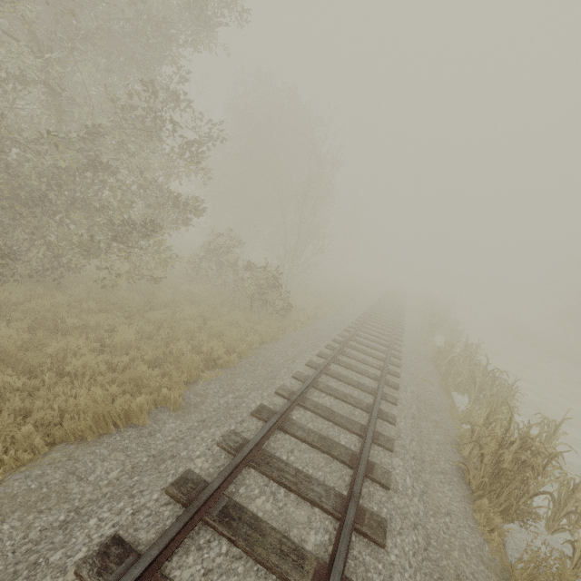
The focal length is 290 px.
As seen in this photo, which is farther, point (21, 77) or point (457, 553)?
point (21, 77)

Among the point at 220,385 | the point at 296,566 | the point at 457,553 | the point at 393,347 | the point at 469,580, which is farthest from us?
the point at 393,347

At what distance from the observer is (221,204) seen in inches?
1049

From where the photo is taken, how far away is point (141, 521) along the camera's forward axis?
3023mm

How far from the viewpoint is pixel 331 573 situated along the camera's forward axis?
283 centimetres

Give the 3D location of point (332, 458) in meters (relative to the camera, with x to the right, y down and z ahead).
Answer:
(0.69, 2.74, 4.72)

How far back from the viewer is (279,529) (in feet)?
11.0

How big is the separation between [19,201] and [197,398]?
7805mm

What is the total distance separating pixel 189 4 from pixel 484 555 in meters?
14.9

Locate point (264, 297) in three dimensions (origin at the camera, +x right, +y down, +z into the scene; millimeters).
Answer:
(-1117, 294, 12547)

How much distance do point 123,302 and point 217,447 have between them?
6.75m

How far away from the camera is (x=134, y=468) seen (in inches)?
148

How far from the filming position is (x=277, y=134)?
84.2 ft

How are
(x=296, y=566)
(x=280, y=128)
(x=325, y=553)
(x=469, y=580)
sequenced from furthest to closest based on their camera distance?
(x=280, y=128) > (x=469, y=580) > (x=325, y=553) > (x=296, y=566)

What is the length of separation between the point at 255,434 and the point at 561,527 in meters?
5.87

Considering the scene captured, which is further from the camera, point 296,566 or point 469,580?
point 469,580

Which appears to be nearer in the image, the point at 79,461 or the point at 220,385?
the point at 79,461

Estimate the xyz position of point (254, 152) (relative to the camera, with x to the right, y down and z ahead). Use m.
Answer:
(-2.99, -11.53, 24.19)

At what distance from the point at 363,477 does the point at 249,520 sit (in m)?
1.93

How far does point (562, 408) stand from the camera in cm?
1371

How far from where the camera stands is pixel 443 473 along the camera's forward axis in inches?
211

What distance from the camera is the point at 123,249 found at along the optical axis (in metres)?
8.94
